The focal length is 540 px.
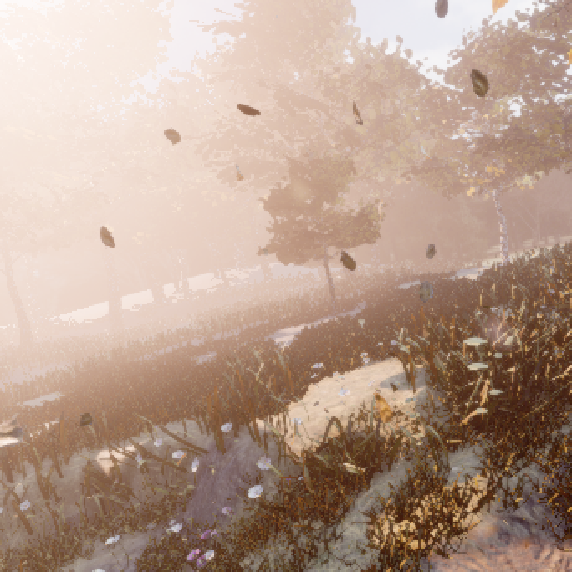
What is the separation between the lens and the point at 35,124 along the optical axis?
5074 centimetres

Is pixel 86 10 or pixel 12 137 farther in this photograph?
pixel 86 10

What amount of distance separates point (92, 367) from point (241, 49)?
26775 millimetres

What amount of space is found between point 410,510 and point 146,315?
222 feet

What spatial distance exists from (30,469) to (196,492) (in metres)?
5.30

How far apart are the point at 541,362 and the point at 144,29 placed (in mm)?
61263

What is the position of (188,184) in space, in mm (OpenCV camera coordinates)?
(-10732, -11919, 64561)

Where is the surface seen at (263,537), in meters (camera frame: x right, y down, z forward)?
(-0.25, 3.75, 8.51)

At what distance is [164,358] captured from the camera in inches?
1144

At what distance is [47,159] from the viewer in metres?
53.4

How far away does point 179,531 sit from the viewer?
10.8 meters

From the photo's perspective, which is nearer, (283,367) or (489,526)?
(489,526)

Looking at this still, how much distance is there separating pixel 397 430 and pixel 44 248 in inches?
2114

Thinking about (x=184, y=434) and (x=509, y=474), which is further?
(x=184, y=434)

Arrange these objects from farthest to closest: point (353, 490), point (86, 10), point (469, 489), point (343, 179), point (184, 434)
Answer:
point (86, 10), point (343, 179), point (184, 434), point (353, 490), point (469, 489)

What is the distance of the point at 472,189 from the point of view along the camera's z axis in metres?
52.1

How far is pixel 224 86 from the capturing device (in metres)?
66.3

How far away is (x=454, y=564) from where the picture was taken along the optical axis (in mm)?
6619

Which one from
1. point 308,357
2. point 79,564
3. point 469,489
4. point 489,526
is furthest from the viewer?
point 308,357

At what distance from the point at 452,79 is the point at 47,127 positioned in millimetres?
37321

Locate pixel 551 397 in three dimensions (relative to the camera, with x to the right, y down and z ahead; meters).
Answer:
(5.28, 2.22, 10.01)

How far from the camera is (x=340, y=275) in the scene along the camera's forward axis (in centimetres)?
6864

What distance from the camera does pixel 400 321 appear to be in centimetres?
1983
